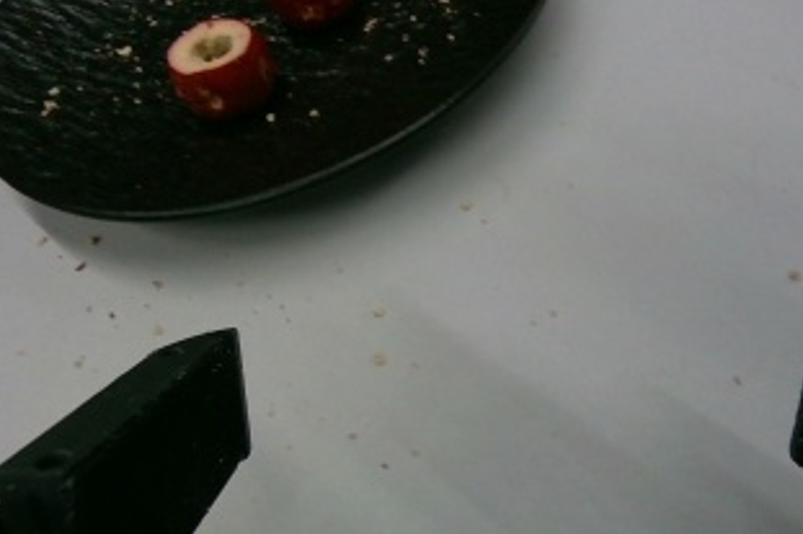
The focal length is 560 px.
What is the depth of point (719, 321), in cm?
13.2
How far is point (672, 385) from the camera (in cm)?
12.7
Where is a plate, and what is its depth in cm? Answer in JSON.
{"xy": [86, 153], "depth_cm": 17.2}
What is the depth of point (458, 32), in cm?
17.3
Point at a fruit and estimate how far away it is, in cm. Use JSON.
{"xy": [220, 65], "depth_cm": 16.1}
